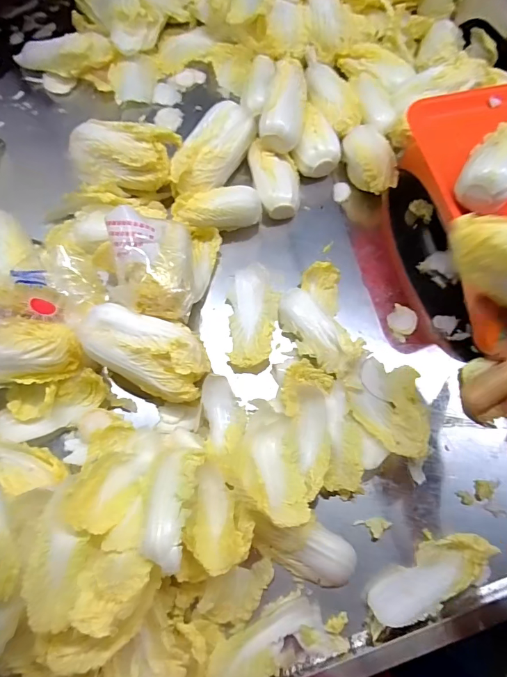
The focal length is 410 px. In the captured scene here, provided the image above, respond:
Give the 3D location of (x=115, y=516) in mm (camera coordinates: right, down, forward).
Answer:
(-125, 161, 359)

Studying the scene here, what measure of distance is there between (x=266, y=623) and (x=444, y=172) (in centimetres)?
47.6

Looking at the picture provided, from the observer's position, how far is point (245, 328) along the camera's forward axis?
0.490 metres

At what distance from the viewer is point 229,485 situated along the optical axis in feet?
1.297

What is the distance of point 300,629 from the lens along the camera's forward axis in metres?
0.365

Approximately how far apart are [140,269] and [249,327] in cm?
14.0

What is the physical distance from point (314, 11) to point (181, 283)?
0.492 m

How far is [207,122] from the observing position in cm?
54.4

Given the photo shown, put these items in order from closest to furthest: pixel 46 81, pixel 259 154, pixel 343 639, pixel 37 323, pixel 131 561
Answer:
pixel 131 561 → pixel 343 639 → pixel 37 323 → pixel 259 154 → pixel 46 81

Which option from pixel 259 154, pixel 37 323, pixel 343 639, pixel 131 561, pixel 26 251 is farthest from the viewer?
pixel 259 154

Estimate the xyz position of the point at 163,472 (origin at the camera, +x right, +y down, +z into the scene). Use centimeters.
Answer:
(-8.5, 12.6, 37.5)

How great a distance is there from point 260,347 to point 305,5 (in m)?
0.533

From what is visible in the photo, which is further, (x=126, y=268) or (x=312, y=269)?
(x=312, y=269)

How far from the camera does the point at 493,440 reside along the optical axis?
17.44 inches

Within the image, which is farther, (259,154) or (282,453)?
(259,154)

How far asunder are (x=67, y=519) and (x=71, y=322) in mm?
227

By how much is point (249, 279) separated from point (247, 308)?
3.8 centimetres

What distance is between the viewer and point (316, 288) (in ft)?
1.687

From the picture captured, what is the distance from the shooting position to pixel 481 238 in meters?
0.301

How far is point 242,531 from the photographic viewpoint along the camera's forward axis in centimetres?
37.1

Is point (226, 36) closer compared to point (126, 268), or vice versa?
point (126, 268)

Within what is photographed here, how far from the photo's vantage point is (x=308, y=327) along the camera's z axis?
47.1 cm

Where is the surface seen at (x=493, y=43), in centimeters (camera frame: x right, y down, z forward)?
(34.7, -42.4, 62.6)
